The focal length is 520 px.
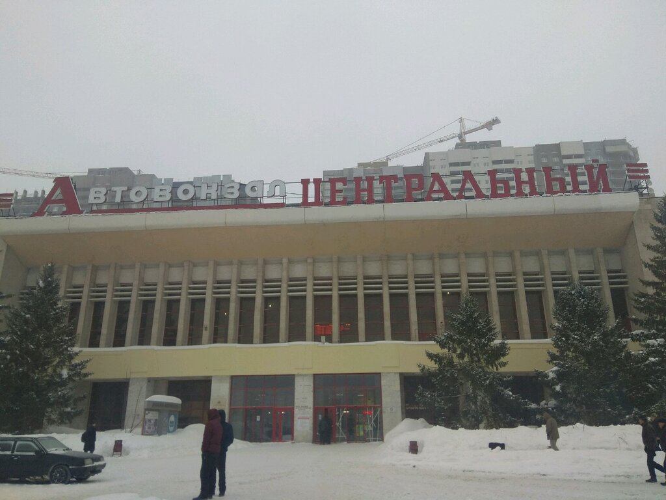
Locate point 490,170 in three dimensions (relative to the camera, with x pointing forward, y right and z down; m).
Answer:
(37.72, 11.33, -5.70)

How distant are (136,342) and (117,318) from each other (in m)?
3.18

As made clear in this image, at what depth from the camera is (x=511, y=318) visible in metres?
39.8

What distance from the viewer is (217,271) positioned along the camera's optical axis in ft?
136

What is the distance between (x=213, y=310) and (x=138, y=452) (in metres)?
16.4

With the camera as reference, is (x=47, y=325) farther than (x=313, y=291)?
No

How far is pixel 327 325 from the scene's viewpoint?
1587 inches

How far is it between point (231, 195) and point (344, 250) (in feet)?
32.6

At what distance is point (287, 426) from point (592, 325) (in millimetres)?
19858

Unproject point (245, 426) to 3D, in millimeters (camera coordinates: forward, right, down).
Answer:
(35156, -5881, 11828)

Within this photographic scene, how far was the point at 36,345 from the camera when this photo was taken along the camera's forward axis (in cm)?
3020

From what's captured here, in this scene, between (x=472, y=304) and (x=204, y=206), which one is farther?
(x=204, y=206)

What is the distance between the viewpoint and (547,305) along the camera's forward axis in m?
38.4

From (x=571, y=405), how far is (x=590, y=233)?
15738 millimetres

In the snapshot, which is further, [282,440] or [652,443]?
[282,440]

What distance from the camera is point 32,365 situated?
2989 centimetres

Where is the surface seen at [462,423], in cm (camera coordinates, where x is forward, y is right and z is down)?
(2831, 703, 938)

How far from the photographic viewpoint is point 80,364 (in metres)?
33.5

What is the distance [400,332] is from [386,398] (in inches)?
263

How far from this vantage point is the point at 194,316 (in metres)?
41.6

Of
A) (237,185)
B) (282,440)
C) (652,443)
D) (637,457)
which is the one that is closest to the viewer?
(652,443)

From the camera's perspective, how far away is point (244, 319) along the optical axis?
135 feet

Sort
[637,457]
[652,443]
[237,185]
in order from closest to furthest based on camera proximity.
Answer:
1. [652,443]
2. [637,457]
3. [237,185]
